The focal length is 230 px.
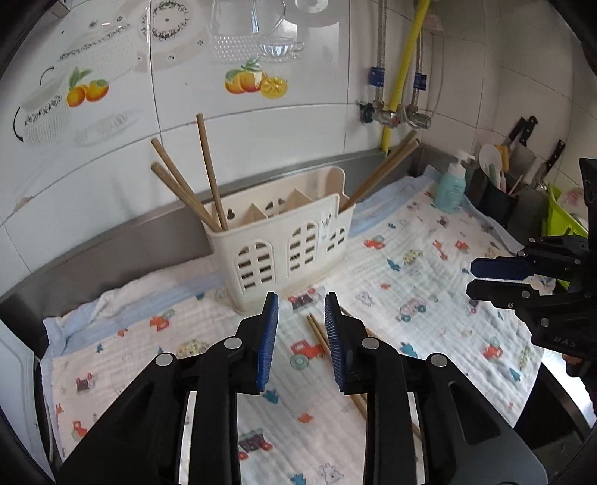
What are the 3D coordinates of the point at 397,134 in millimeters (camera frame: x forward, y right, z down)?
(502, 244, -272)

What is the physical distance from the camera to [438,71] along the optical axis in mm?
416

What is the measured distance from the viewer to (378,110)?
0.381 meters

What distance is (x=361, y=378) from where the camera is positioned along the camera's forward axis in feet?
0.217

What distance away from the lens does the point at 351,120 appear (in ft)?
1.338

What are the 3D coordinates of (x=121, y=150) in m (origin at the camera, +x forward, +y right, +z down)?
(0.217, -0.237, -0.121)

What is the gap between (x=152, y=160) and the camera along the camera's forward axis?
25.3cm

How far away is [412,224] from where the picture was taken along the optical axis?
44.4 cm

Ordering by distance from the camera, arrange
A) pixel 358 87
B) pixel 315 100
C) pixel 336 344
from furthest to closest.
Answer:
pixel 358 87 → pixel 315 100 → pixel 336 344

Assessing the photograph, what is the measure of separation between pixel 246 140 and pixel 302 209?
172 millimetres

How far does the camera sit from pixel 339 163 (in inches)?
16.44

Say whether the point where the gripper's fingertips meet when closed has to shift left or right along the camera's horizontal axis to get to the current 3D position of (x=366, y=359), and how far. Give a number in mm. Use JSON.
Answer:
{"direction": "right", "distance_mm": 24}

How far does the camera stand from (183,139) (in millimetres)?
265

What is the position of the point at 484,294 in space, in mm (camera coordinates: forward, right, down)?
(125, 134, 39)

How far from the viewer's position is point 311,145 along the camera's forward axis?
39.3cm

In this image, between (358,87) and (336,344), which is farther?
(358,87)

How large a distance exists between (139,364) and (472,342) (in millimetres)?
464

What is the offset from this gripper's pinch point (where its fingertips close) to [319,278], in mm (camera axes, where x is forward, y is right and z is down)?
(210, 28, 21)

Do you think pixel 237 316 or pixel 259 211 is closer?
pixel 259 211

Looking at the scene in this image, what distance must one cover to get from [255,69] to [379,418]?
1.226 ft

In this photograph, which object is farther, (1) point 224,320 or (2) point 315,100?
(2) point 315,100

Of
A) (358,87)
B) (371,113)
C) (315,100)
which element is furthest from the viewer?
(371,113)

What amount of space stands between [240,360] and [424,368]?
68 millimetres

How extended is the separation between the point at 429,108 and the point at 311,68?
0.418 m

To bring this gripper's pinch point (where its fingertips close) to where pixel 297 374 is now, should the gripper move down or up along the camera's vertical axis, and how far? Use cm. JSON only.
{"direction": "down", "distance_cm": 11.8}

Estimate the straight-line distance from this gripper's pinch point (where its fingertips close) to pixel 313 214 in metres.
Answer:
0.137

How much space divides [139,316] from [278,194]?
10.90 inches
